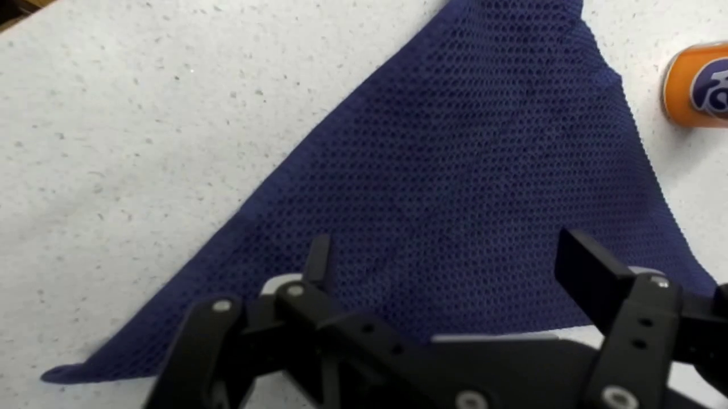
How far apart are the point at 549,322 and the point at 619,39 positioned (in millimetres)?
198

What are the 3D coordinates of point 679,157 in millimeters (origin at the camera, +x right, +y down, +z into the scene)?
(234, -32, 312)

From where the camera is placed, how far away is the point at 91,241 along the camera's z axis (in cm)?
19.5

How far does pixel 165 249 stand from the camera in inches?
8.11

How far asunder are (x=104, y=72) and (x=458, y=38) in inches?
6.89

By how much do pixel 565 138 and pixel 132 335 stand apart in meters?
0.274

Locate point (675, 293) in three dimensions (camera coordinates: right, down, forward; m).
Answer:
(0.080, 0.024, 0.108)

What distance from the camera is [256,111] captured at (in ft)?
0.676

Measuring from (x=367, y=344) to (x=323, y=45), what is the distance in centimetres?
16.7

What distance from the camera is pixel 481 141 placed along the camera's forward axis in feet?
0.820

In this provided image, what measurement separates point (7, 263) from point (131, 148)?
0.241ft

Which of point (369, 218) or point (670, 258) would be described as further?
point (670, 258)

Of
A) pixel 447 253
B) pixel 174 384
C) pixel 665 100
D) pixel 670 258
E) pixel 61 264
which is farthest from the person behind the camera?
pixel 670 258

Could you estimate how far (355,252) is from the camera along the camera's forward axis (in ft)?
0.779

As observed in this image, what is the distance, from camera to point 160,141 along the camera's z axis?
19.5 centimetres

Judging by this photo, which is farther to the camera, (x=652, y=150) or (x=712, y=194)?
(x=712, y=194)

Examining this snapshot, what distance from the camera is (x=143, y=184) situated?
197 mm

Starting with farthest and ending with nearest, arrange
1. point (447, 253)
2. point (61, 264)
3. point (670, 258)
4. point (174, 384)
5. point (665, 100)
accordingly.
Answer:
point (670, 258)
point (665, 100)
point (447, 253)
point (61, 264)
point (174, 384)

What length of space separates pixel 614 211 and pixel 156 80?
301 mm

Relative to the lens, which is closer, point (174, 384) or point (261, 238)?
point (174, 384)

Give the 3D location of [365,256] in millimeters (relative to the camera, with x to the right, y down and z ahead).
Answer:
(-1, 33, 240)

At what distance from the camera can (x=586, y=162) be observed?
280mm

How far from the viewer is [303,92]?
21.2cm
